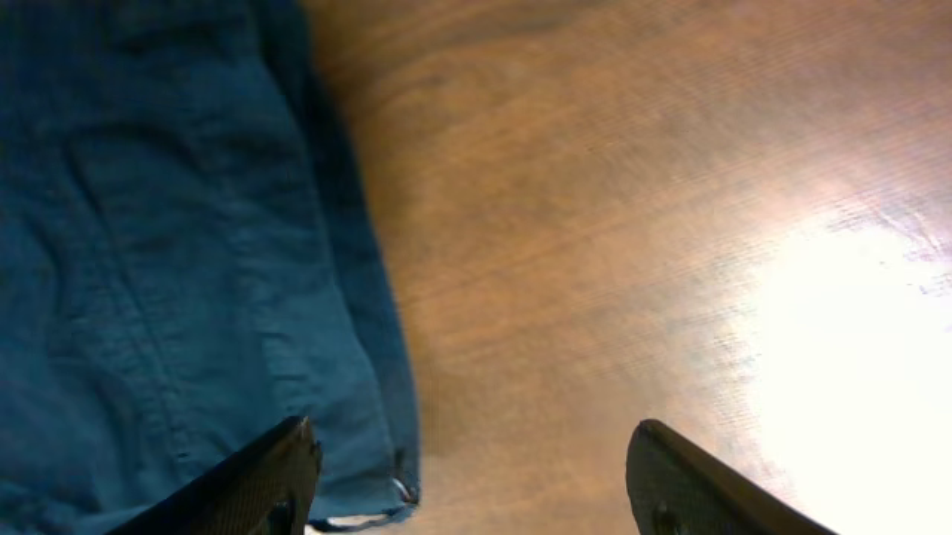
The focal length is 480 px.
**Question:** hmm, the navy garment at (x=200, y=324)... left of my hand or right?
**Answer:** left

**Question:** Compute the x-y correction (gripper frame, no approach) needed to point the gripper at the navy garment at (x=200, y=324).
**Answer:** left by 12.4 cm and down by 4.3 cm

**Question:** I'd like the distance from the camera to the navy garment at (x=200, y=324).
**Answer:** ~21.7 cm

